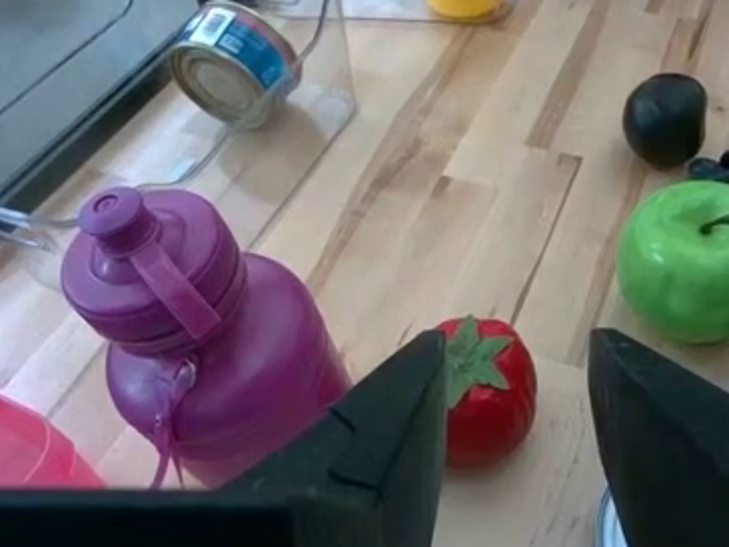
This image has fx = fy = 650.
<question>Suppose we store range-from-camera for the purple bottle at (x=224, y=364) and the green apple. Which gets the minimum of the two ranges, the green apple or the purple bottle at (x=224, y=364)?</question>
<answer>the purple bottle</answer>
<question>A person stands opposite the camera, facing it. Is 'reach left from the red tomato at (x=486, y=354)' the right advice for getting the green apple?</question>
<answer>yes</answer>
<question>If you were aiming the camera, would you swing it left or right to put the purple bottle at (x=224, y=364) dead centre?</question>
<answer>left</answer>
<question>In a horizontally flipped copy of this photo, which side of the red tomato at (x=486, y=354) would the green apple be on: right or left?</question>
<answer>left</answer>
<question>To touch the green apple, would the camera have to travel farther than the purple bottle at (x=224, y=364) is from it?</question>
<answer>yes</answer>
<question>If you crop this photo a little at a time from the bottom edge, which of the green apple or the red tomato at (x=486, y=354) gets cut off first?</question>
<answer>the red tomato</answer>
